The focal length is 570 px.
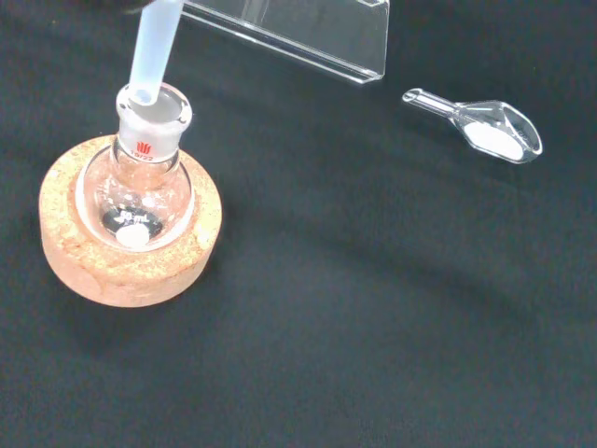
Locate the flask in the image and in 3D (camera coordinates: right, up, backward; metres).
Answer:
(140,182), at (-0.065, 0.017, -0.233)

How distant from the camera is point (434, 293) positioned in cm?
32.8

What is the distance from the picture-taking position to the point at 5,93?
0.978ft

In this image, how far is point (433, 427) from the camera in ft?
0.931

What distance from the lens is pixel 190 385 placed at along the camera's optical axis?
0.831 ft

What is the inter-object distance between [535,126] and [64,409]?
38.5 cm

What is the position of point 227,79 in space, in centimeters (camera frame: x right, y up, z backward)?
(-4.6, 9.1, -35.9)

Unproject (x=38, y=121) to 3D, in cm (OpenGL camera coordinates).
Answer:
(-13.5, 5.3, -29.6)

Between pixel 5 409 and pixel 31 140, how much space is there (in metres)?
0.133

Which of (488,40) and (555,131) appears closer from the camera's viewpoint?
(555,131)

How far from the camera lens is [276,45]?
0.390m

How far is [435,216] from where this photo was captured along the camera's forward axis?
0.360 metres

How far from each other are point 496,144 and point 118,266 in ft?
0.937

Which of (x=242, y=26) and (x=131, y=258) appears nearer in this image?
(x=131, y=258)

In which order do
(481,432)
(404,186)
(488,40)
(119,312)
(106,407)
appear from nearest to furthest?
1. (106,407)
2. (119,312)
3. (481,432)
4. (404,186)
5. (488,40)

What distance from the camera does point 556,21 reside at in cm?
55.4

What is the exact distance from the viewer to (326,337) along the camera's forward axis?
289mm

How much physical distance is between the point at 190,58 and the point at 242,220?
0.120 meters
